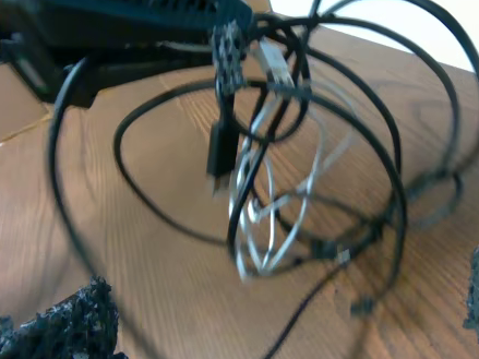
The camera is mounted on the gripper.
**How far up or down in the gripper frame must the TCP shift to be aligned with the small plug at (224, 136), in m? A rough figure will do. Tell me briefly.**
0.02m up in the tool frame.

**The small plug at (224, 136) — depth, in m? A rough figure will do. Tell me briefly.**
Roughly 0.15m.

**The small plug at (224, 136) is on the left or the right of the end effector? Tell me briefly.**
From what I can see, left.

